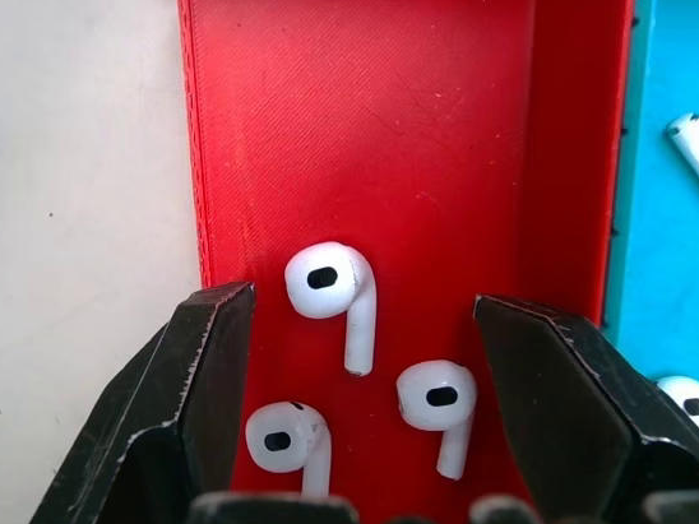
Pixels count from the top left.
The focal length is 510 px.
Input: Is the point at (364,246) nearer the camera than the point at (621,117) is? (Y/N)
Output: N
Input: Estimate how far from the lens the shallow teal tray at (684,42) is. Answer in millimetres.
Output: 106
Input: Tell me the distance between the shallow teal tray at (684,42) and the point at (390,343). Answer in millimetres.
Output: 87
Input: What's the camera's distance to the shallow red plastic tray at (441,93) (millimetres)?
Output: 105
